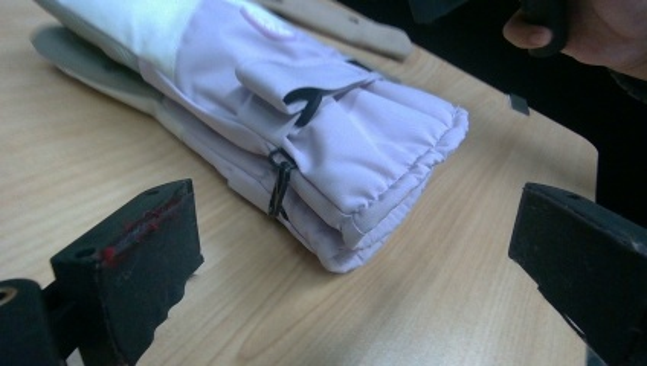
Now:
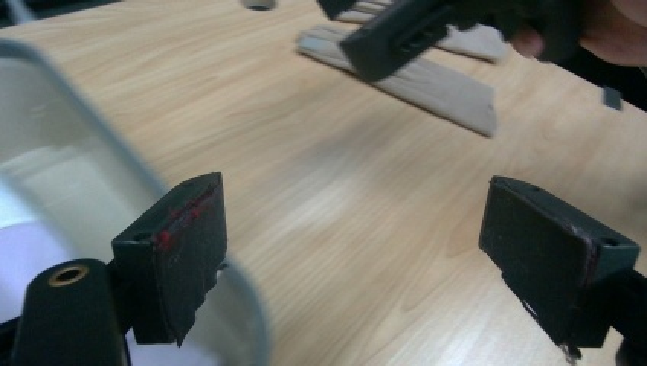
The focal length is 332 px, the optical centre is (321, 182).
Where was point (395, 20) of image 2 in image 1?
moved
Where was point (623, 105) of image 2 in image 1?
[530, 112]
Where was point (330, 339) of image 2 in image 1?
out of view
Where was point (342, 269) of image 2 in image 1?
hidden
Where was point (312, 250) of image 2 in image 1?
hidden
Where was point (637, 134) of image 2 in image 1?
[547, 137]
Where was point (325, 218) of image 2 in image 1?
hidden
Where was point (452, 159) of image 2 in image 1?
hidden
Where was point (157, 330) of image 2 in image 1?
on the gripper
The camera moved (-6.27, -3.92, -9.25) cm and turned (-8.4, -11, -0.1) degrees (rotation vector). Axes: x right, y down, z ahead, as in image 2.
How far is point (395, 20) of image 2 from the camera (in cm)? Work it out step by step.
Match in image 1: it moved, so can't triangulate
Estimated depth ≈ 12.9 cm
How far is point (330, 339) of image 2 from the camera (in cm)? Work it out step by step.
Match in image 1: out of view, so can't triangulate
Estimated depth ≈ 20.7 cm
